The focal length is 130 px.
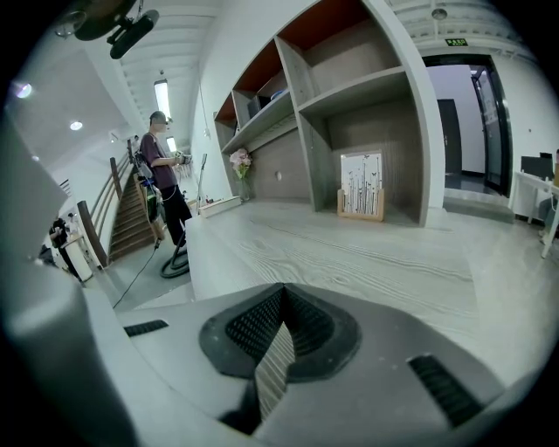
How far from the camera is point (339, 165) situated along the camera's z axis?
1.256 feet

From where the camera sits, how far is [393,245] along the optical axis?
0.159 meters

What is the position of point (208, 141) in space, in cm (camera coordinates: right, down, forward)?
(-104.9, -107.6, 153.2)

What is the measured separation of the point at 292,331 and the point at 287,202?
48.2cm

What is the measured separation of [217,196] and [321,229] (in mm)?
2110

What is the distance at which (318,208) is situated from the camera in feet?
1.187

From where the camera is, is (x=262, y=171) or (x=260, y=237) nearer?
(x=260, y=237)

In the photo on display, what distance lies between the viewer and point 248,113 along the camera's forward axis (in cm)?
47.8

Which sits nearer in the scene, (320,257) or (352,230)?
(320,257)

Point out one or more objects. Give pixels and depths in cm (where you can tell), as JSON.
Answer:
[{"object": "person", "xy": [162, 174]}, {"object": "bare desktop", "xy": [367, 253], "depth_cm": 16.2}]

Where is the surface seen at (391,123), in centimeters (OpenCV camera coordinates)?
(26.5, -23.6, 22.7)

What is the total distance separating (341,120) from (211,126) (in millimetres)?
1609

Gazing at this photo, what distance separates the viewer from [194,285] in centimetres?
16.5

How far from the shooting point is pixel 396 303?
0.286 feet

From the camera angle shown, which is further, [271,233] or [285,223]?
[285,223]

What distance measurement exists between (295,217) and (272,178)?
386 millimetres

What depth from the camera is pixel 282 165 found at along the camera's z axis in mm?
575

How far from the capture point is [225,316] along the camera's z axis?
0.059 m
